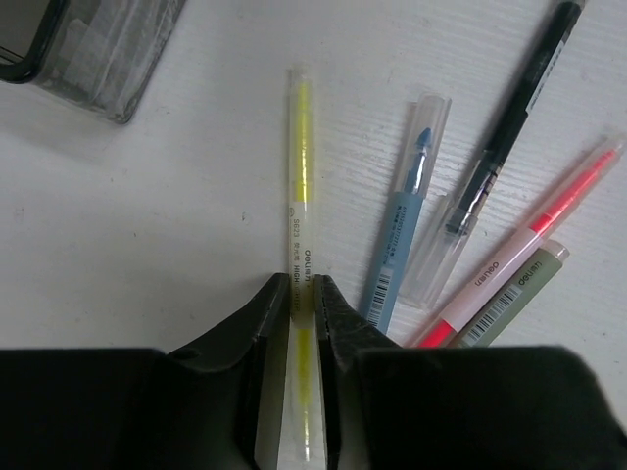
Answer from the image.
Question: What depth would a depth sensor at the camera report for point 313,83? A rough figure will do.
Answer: Estimated at 15 cm.

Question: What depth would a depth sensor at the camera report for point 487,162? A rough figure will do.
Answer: Estimated at 15 cm.

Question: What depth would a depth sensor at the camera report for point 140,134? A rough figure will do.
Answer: Estimated at 15 cm.

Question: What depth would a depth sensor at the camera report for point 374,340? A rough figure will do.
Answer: Estimated at 8 cm.

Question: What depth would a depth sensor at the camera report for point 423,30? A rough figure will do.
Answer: Estimated at 15 cm.

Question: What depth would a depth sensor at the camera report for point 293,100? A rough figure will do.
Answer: Estimated at 15 cm.

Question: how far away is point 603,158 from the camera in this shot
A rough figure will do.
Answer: About 15 cm from the camera.

